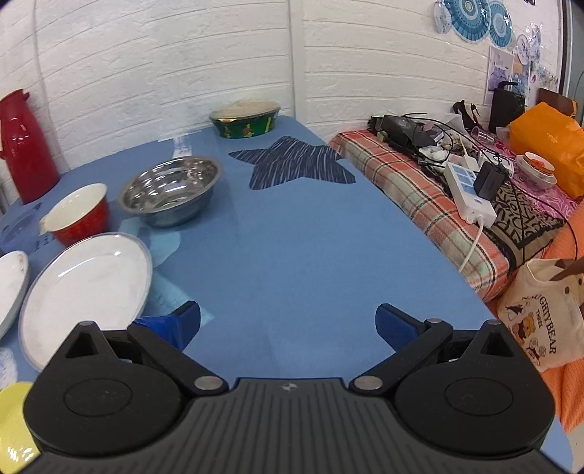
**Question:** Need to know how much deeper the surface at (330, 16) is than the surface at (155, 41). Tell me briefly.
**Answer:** It's 74 millimeters deeper.

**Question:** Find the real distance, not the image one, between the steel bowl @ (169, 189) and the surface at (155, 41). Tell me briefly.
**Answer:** That's roughly 439 millimeters.

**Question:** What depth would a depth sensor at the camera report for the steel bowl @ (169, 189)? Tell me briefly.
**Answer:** Roughly 353 millimeters from the viewpoint.

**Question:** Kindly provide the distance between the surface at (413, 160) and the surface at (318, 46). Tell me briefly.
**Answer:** They're about 388 millimeters apart.

